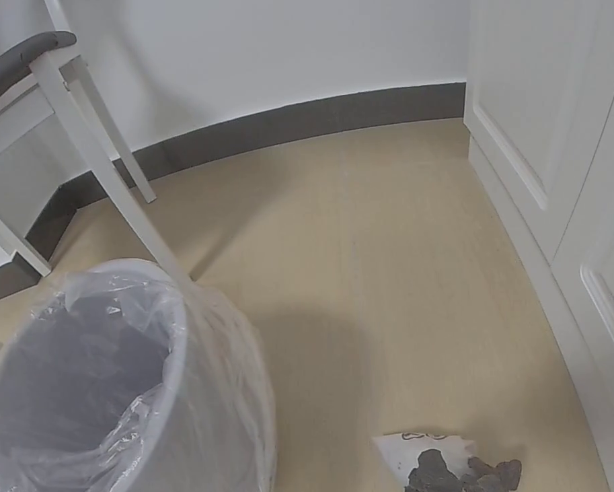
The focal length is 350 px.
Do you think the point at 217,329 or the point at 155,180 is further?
the point at 155,180

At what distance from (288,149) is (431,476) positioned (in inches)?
32.33

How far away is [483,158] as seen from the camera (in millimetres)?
611

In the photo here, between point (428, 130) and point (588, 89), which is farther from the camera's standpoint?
point (428, 130)

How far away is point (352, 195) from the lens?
69.8cm

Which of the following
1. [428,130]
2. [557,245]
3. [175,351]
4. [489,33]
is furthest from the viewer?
[428,130]

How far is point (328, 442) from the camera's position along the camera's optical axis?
14.57 inches

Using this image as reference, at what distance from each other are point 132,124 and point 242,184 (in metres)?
0.351

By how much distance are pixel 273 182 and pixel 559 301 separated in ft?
2.023

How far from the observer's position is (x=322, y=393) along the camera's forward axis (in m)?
0.418

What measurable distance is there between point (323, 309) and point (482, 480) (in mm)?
336

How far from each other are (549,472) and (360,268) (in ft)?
1.309

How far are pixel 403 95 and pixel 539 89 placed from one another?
0.508 metres

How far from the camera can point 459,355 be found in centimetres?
40.4

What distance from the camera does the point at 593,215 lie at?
0.876ft

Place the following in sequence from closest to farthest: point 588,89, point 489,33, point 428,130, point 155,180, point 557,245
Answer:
point 588,89 → point 557,245 → point 489,33 → point 428,130 → point 155,180

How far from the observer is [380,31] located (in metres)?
0.730

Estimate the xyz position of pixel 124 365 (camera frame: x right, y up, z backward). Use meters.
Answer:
(-0.183, -0.105, -0.316)

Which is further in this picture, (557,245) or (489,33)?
(489,33)

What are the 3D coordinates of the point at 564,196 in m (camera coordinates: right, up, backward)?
(0.271, 0.071, -0.319)

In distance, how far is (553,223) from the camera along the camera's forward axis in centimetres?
35.2

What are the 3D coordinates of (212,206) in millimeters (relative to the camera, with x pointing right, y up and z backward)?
(-208, 89, -792)

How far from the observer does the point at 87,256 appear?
0.818m
